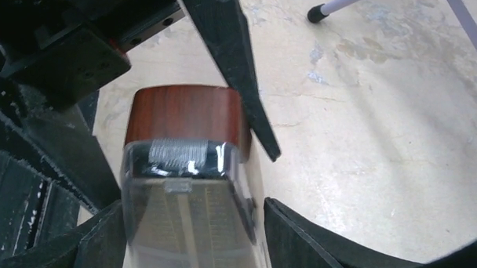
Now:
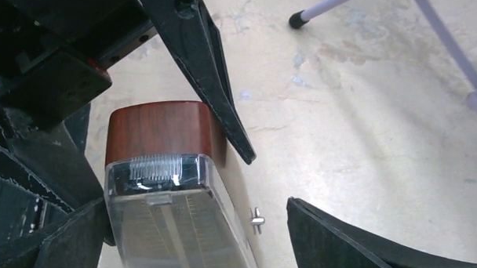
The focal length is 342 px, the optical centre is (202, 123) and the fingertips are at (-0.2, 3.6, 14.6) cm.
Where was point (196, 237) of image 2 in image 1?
[210, 233]
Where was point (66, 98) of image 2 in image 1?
[83, 78]
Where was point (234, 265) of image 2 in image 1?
out of view
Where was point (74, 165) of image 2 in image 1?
[88, 150]
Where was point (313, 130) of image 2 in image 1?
[327, 129]
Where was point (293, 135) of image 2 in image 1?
[307, 133]
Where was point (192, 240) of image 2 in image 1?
[205, 235]
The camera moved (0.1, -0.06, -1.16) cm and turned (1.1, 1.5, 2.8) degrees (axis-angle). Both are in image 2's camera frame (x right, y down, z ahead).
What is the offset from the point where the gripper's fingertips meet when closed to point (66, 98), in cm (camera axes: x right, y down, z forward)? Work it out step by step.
Same point in image 1: (83, 78)
Lens distortion: small
Without the rotation = (83, 78) rotated by (-1.1, -1.5, -2.8) degrees = (71, 90)
Shift in y = 90 - 98 = -8 px, too small to triangulate
Depth by eye ~ 18.2 cm
Right of the camera = (x - centre x) * depth / focal length = (66 - 202) * 18.2 / 342 = -7.2 cm
Down from the camera = (y - centre y) * depth / focal length = (98 - 123) * 18.2 / 342 = -1.3 cm
From the fingertips = (right, down, depth) - fingertips = (-7.2, -1.3, 18.2) - (-0.2, 3.6, 14.6) = (-7.0, -4.9, 3.6) cm
Would the fingertips close on that exact spot? no
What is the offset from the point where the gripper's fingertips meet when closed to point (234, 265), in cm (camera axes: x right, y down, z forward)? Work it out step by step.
Same point in image 1: out of view, so can't triangulate
Depth by eye ~ 14.5 cm
Right of the camera = (x - centre x) * depth / focal length = (234 - 202) * 14.5 / 342 = 1.4 cm
Down from the camera = (y - centre y) * depth / focal length = (265 - 123) * 14.5 / 342 = 6.0 cm
From the fingertips = (right, down, depth) - fingertips = (1.4, 6.0, 14.5) - (-0.2, 3.6, 14.6) = (1.6, 2.4, -0.1) cm
Would the fingertips close on that exact spot? maybe
